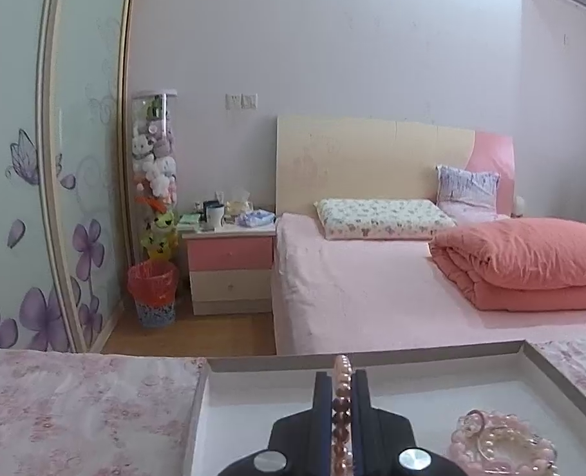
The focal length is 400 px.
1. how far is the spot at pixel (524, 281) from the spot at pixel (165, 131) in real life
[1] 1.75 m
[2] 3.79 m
1
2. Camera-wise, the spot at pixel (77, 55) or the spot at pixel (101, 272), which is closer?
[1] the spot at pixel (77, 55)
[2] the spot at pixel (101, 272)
1
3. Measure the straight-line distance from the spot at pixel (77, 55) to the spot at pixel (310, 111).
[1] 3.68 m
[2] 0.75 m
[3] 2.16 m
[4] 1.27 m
4
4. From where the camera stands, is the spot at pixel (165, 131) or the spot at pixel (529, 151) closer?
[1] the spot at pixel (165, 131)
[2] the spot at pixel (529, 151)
1
